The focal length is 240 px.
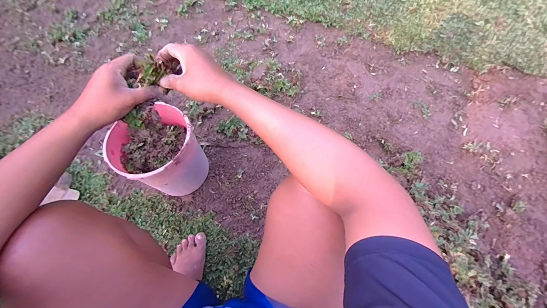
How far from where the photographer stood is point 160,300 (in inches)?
15.45

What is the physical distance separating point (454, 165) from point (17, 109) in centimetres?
176.9

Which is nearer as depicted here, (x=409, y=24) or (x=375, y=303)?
(x=375, y=303)

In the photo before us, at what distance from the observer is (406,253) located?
0.705 ft

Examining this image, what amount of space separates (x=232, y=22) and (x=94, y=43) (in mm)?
652

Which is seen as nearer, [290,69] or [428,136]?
[428,136]

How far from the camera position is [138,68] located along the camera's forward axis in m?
0.396

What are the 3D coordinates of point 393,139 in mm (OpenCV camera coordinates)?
(459, -56, 911)

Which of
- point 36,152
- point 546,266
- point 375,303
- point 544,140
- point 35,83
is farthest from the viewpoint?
point 35,83

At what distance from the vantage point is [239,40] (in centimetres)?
111.7

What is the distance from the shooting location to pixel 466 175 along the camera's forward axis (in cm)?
85.8

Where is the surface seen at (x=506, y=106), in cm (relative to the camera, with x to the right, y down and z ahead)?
(95.7, -19.3, 97.8)

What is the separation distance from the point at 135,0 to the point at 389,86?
132.0cm

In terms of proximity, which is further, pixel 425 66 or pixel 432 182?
pixel 425 66

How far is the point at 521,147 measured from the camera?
91.4 cm

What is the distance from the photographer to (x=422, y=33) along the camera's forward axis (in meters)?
1.100

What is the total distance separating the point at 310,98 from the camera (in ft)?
3.253

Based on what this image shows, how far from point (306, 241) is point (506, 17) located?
1.535m

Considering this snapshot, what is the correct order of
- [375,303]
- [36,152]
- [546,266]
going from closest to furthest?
[375,303]
[36,152]
[546,266]

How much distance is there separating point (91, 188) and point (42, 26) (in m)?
0.940

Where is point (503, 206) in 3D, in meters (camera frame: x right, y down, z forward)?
(0.780, 0.179, 0.807)

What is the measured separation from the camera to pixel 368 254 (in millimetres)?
226

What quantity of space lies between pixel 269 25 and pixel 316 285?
3.747ft
